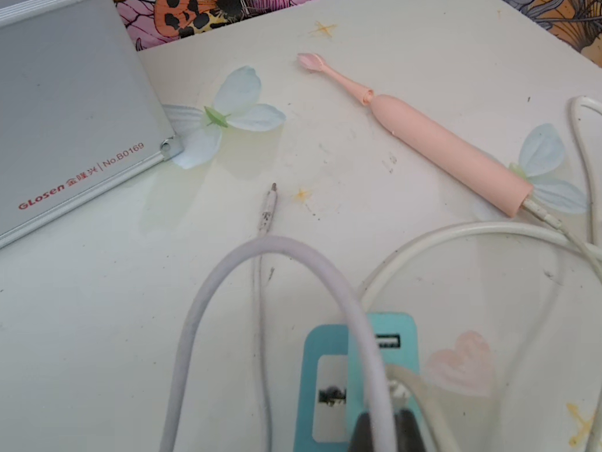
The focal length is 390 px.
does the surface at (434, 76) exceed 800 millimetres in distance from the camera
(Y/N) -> N
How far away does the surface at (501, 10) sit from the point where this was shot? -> About 381 millimetres
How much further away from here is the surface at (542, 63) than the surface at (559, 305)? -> About 116 millimetres
